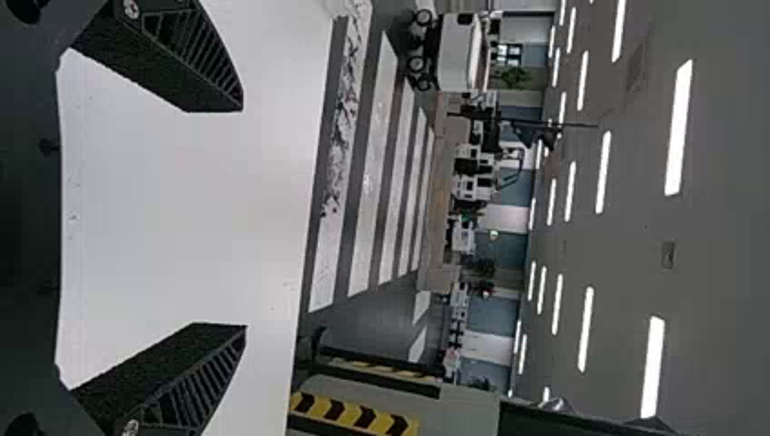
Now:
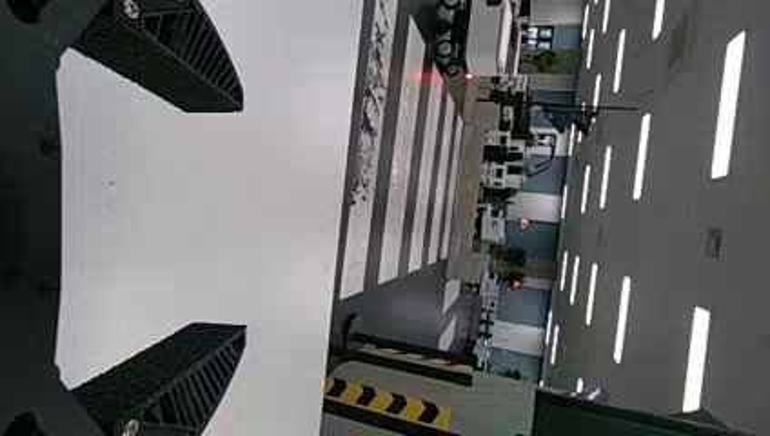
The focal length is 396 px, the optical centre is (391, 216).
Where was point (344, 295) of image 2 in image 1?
[313, 307]
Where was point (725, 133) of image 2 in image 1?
[676, 152]
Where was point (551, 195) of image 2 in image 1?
[519, 207]
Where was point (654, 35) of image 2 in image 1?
[614, 58]
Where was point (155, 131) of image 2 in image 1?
[119, 163]
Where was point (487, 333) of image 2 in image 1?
[457, 343]
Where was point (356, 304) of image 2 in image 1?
[326, 316]
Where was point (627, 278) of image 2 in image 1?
[590, 289]
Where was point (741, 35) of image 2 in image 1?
[689, 63]
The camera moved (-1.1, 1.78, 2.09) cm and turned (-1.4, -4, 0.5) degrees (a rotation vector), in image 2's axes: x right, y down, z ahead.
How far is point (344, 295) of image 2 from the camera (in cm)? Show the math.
Same point in image 1: (313, 307)
Lens distortion: small
With the camera's turn undone = (313, 307) rotated by (1.4, 4, -0.5) degrees = (342, 296)
Parallax in x = 342 − 344 = -2 px, too small to triangulate
Estimated depth ≈ 260.9 cm
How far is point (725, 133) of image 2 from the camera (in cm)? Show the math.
Same point in image 1: (676, 152)
Lens distortion: small
With the camera's turn undone = (676, 152) rotated by (1.4, 4, -0.5) degrees = (721, 135)
Parallax in x = 721 − 725 = -4 px, too small to triangulate
Estimated depth ≈ 343.0 cm
